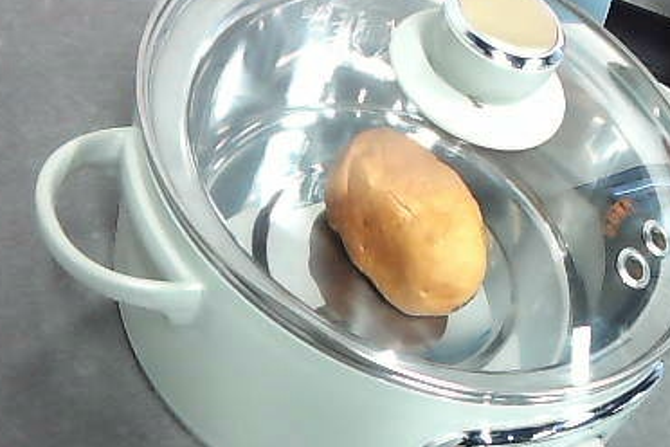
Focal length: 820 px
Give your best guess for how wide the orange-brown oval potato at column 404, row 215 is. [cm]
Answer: Around 8.6 cm
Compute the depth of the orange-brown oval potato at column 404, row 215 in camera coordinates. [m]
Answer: Around 0.353 m
